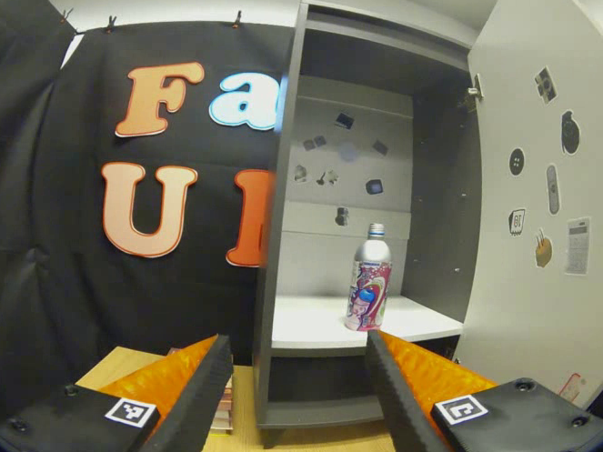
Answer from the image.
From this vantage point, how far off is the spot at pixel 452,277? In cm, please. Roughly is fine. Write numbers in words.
fifty-one centimetres

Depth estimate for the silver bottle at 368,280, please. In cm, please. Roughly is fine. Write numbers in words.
forty-five centimetres

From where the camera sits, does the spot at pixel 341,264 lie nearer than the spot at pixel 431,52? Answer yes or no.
no

